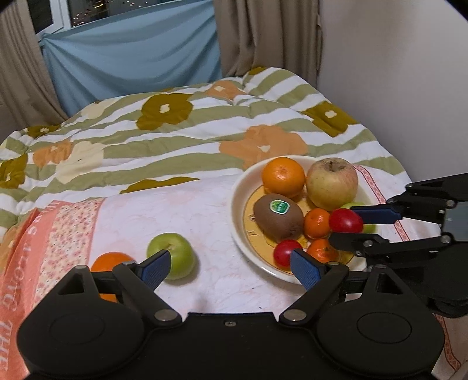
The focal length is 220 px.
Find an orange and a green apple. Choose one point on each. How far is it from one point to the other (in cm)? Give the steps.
Orange: pixel (283, 176), depth ≈ 27.5 cm
Green apple: pixel (182, 256), depth ≈ 21.6 cm
Offset in the image plane ≈ 14.7 cm
Depth offset = 27.5 − 21.6 = 5.9 cm
Distance = √(offset in the image plane² + depth offset²) = √(14.7² + 5.9²) = 15.8 cm
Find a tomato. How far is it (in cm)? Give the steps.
Location: (281, 253)
Edges: (277, 263), (294, 240)
Size in the image = √((294 − 277)² + (263 − 240)²) = 29 px
Actual size ≈ 3.1 cm
Distance from the camera = focal length × actual size ÷ size in the image = 220 × 3.1 ÷ 29 = 23.5 cm
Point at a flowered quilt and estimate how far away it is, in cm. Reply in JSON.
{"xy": [169, 136], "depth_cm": 74.0}
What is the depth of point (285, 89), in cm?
91.6
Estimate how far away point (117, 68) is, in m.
1.063
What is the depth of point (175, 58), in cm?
113.4
